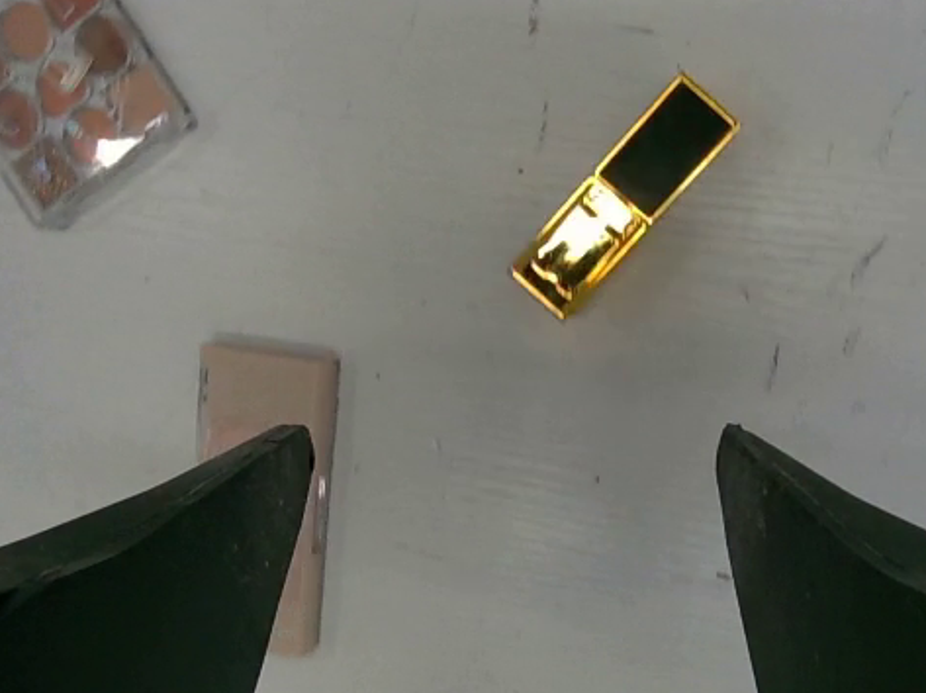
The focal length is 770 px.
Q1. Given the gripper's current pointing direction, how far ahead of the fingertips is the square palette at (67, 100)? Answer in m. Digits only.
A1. 0.143

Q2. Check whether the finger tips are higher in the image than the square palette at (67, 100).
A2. no

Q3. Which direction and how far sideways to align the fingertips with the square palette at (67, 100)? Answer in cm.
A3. left 15.3

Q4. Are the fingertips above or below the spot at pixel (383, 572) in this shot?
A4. above

